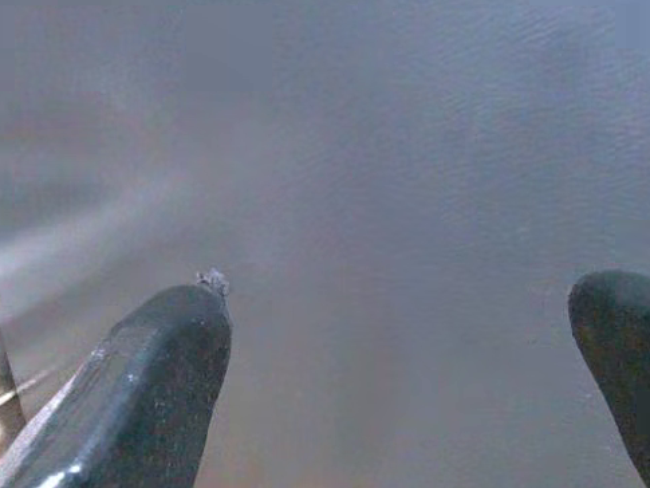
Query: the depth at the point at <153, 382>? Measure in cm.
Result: I'd say 7 centimeters.
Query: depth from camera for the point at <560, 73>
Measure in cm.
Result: Roughly 20 centimeters.
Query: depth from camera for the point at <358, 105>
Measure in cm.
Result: Roughly 24 centimeters.
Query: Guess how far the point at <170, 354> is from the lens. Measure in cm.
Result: Depth: 7 centimeters.
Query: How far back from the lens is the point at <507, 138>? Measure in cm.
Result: Somewhere near 22 centimeters.
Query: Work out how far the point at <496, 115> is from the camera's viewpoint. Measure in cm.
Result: Depth: 22 centimeters.
